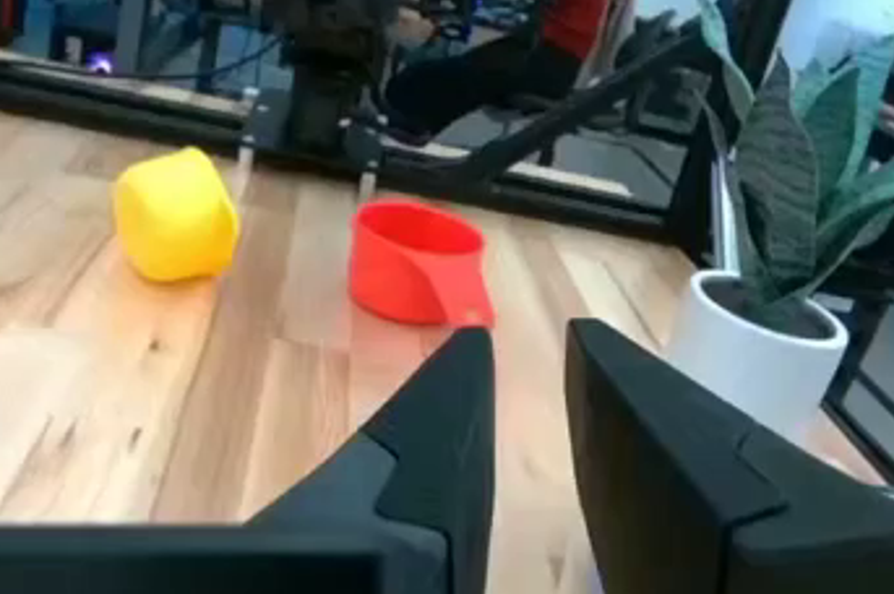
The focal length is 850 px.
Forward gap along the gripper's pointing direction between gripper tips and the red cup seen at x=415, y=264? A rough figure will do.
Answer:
38 centimetres
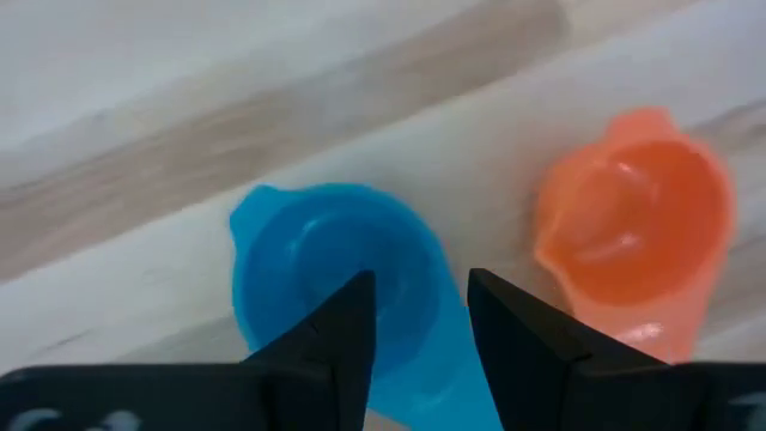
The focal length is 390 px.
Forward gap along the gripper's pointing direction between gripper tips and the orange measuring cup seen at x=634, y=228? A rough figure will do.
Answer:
4 centimetres
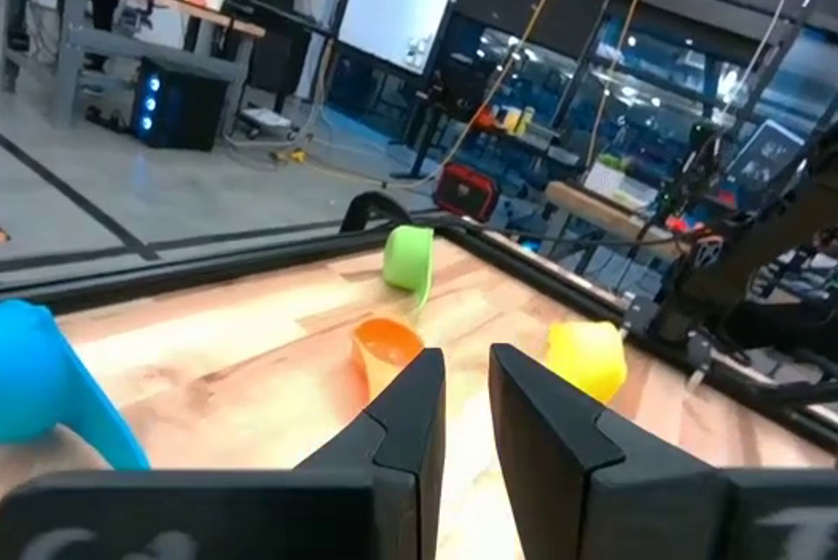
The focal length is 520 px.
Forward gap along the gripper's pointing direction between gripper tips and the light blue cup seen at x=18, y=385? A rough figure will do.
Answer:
10 centimetres
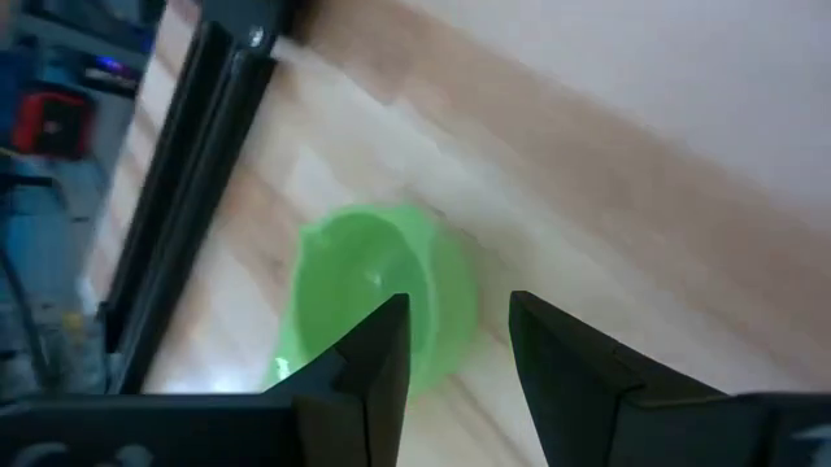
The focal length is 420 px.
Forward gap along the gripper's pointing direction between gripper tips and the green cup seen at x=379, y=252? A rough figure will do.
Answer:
8 centimetres
